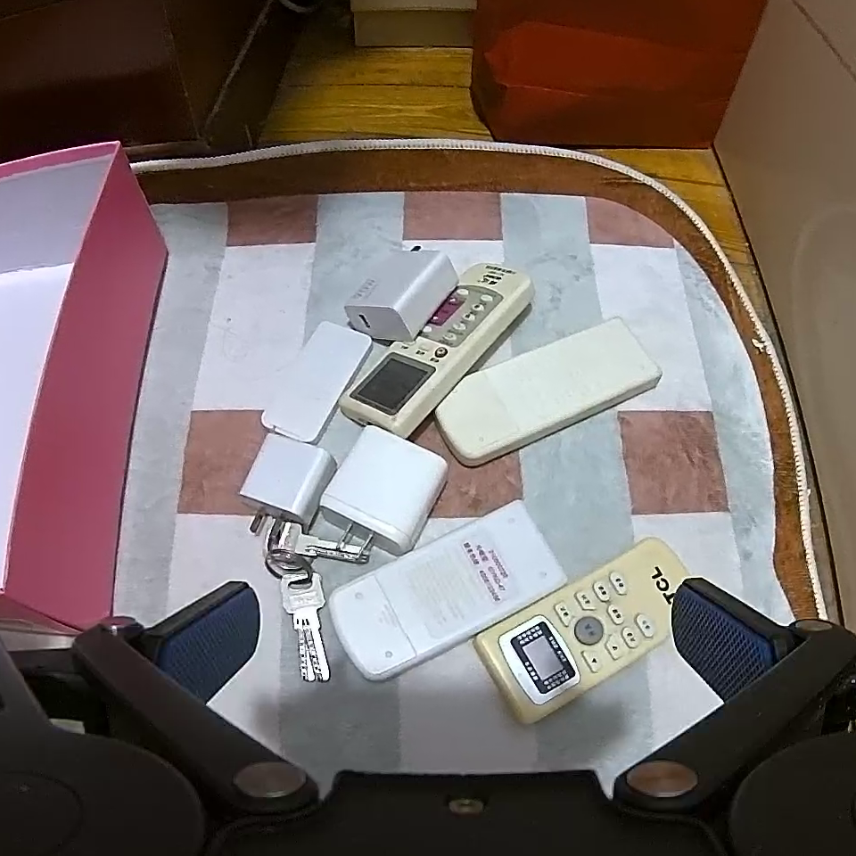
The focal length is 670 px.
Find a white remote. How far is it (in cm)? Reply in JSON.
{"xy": [445, 601], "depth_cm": 33.4}
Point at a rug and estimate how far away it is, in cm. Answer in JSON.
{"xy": [556, 240], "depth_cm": 46.3}
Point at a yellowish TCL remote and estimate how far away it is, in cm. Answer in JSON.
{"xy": [579, 637], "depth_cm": 32.8}
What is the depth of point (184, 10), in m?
0.33
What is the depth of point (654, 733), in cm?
32.2
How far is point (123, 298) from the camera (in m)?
0.37
